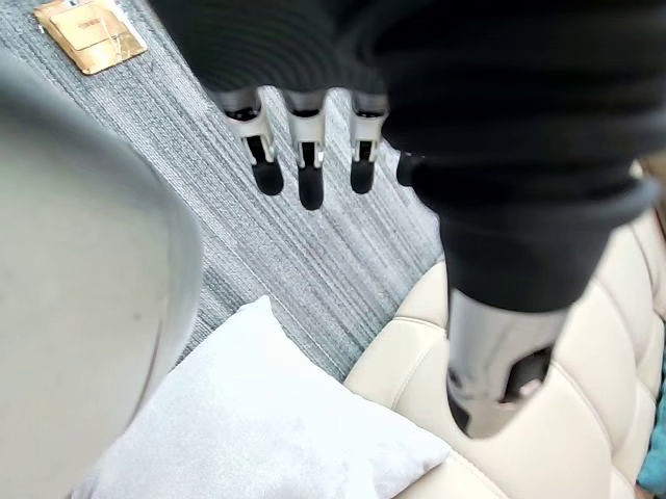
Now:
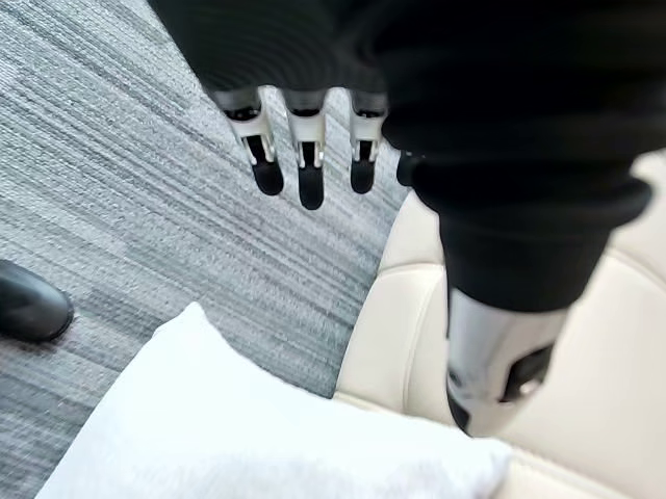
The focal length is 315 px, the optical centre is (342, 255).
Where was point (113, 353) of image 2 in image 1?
[209, 313]
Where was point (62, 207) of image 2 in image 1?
[208, 207]
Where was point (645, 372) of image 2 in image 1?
[543, 436]
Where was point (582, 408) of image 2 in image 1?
[497, 441]
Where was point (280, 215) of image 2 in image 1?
[338, 251]
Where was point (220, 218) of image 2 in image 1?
[298, 242]
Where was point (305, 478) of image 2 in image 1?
[334, 422]
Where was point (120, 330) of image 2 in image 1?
[217, 298]
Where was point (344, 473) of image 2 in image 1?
[356, 427]
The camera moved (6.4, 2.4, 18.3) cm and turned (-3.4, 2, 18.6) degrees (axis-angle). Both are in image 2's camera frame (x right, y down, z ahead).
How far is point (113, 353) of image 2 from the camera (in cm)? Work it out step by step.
Same point in image 1: (209, 313)
Lens distortion: small
With the camera's turn undone = (209, 313) rotated by (3.4, -2, -18.6) degrees = (221, 336)
Parallax in x = 221 - 113 = 108 px
Pixels from centre = 221 - 342 = -121 px
Depth = (focal length * move right - pixels from centre * move ahead) / parallax = (315 * 6.4 - (-121) * 18.3) / 108 = (2016 - (-2214.3)) / 108 = 4230.3 / 108 = 39.2 cm
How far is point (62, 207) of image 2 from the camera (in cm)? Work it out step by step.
Same point in image 1: (208, 207)
Lens distortion: small
With the camera's turn undone = (208, 207) rotated by (3.4, -2, -18.6) degrees = (182, 235)
Parallax in x = 182 - 62 = 120 px
Pixels from centre = 182 - 342 = -160 px
Depth = (focal length * move right - pixels from centre * move ahead) / parallax = (315 * 6.4 - (-160) * 18.3) / 120 = (2016 - (-2928)) / 120 = 4944 / 120 = 41.2 cm
